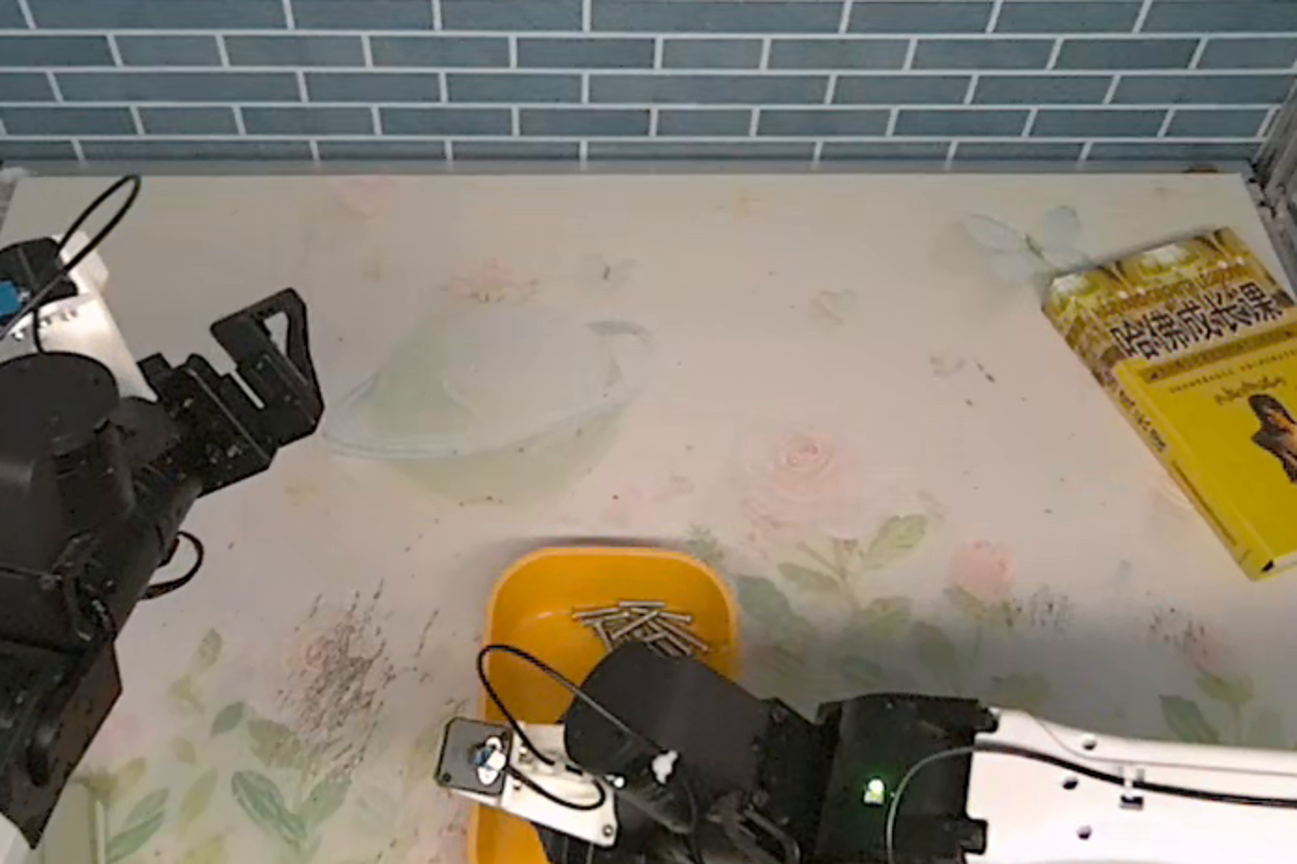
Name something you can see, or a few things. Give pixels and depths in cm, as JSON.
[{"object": "yellow book", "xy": [1290, 456], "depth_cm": 100.6}]
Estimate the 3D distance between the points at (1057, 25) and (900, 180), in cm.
19.2
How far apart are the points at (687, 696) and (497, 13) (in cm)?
71.5
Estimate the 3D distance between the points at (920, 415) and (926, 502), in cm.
8.2
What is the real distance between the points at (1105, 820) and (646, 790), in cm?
17.4
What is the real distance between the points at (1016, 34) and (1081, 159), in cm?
18.0
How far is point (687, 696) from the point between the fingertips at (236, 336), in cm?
32.1
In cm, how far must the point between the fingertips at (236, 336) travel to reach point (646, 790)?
32.5
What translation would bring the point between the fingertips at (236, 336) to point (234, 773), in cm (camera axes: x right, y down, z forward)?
-4.0, 28.7, 15.6
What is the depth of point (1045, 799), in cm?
50.9
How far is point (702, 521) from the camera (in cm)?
100.9
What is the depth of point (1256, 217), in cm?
122.0
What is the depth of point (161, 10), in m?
1.14
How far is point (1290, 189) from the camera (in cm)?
127.2
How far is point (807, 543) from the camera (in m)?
1.00
